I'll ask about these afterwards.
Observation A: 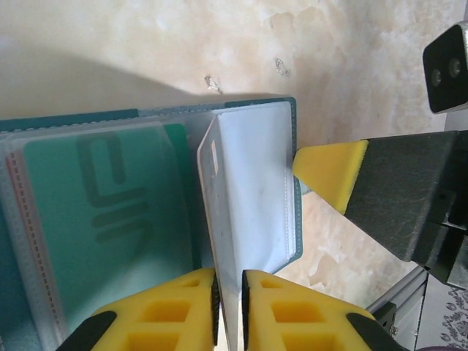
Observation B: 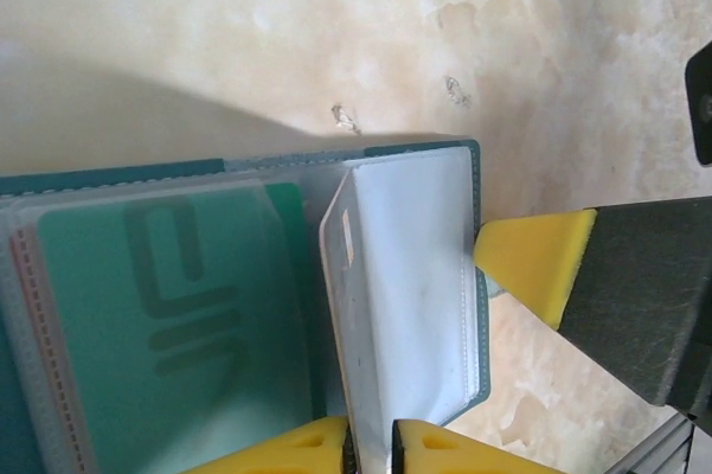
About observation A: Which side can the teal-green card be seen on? left
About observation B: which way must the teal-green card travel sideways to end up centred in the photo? right
